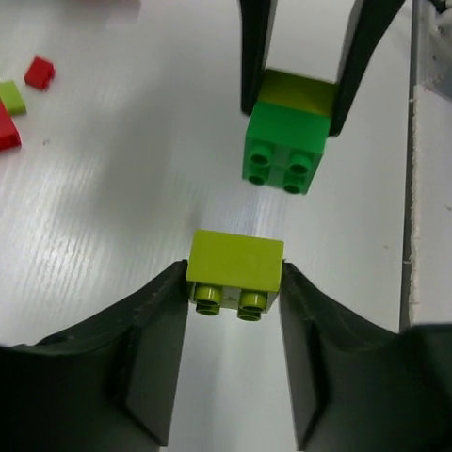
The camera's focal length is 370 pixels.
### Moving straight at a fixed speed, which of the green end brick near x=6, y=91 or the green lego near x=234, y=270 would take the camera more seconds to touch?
The green end brick

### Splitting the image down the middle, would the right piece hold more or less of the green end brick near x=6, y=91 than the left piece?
Less

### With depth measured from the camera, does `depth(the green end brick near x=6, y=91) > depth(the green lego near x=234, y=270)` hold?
Yes

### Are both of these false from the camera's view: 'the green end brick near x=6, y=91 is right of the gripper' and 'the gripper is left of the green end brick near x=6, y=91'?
Yes

